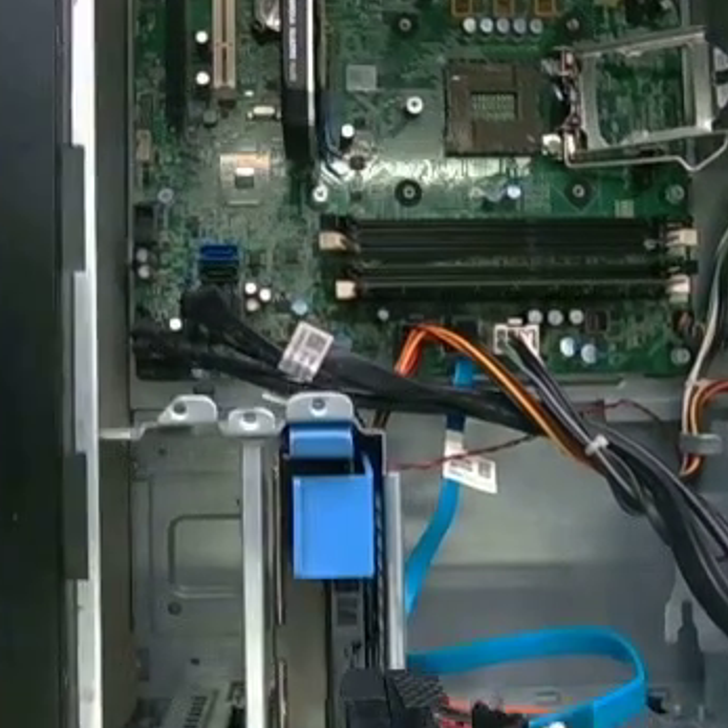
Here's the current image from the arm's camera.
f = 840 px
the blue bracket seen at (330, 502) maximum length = 40mm
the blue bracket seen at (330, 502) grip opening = 22mm
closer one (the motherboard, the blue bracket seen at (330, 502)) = The blue bracket
